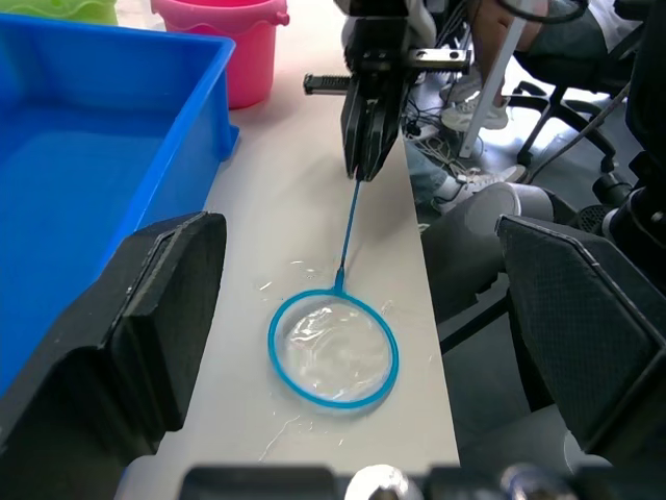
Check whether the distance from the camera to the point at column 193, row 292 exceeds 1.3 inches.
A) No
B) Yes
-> B)
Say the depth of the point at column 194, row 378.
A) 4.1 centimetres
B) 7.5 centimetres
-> B)
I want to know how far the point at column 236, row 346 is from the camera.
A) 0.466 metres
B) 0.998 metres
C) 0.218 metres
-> C)
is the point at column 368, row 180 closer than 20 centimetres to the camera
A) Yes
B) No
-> B)
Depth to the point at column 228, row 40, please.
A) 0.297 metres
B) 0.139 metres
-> A)
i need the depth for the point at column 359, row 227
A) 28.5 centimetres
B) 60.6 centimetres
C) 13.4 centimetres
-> A)
